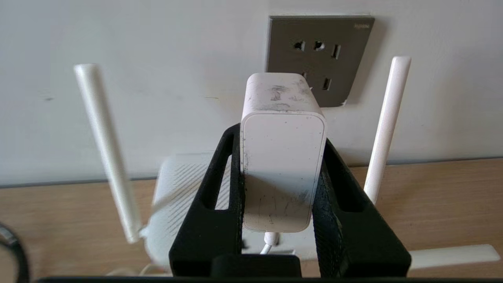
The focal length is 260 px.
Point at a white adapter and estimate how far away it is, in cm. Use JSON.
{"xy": [282, 164], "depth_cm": 9.5}
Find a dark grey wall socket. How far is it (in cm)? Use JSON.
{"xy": [319, 58], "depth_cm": 24.0}
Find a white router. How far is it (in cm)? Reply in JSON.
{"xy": [184, 196], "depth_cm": 27.7}
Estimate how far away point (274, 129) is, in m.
0.088
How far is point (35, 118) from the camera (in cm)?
25.7
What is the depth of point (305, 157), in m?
0.093
